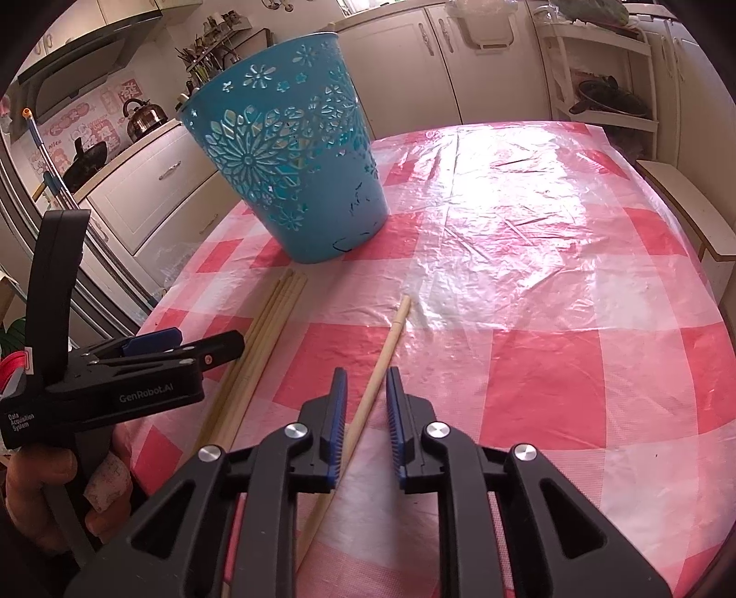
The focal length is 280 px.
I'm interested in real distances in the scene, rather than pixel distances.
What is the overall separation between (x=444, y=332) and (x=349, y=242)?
0.357 feet

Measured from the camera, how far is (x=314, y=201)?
0.584 feet

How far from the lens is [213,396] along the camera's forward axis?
6.54 inches

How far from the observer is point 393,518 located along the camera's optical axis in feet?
0.286

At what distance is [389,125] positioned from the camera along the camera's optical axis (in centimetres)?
99.0

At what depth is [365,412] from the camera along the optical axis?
0.125m

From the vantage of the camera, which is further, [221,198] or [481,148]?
[221,198]

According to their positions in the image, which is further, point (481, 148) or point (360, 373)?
point (481, 148)

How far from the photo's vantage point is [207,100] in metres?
0.109

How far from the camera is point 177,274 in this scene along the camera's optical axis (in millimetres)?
894

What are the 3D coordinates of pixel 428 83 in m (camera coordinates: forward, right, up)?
(0.792, 0.227, 0.836)

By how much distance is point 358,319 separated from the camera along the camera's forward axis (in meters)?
0.167

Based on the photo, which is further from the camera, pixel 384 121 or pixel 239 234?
pixel 384 121

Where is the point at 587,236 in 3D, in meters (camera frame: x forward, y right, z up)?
(0.138, 0.142, 0.046)

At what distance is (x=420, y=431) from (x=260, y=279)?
0.203 m

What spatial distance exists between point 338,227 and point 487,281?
0.110 metres

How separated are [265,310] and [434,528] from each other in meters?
0.181

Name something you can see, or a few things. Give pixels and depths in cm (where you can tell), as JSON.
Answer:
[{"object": "single chopstick", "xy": [381, 359], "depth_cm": 14.2}, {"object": "bench", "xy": [685, 207]}, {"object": "table", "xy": [528, 229], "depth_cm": 16.2}]
